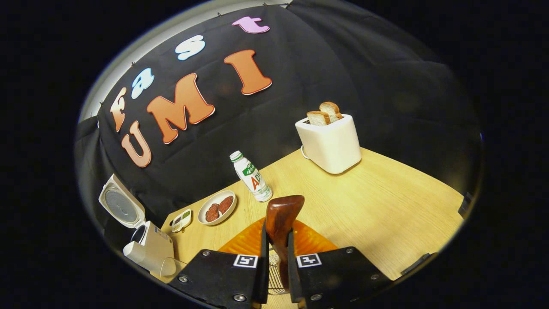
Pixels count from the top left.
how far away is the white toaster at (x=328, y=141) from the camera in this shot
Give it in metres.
0.313

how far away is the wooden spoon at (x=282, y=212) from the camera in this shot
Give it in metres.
0.099

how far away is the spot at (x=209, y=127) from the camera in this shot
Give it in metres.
0.616

